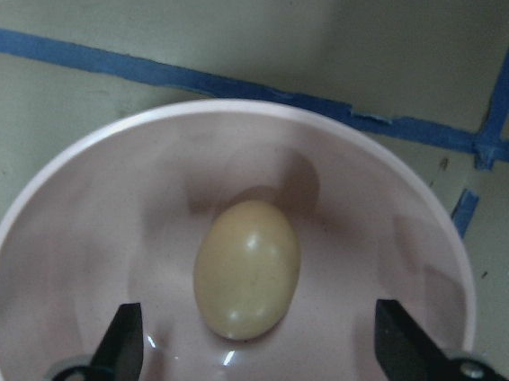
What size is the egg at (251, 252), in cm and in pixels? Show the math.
Actual span ~ 5.6 cm
Endpoints: (225, 337), (267, 203)
Span in pixels = sqrt((267 - 225)**2 + (337 - 203)**2) = 140 px
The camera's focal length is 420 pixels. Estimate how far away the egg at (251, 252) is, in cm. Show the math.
Distance from the camera = focal length * actual span / span in pixels = 420 * 5.6 / 140 = 16.8 cm
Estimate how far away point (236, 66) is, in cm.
17.5
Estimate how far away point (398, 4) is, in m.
0.17
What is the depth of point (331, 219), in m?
0.17
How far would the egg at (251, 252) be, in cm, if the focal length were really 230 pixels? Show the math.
Distance from the camera = focal length * actual span / span in pixels = 230 * 5.6 / 140 = 9.2 cm
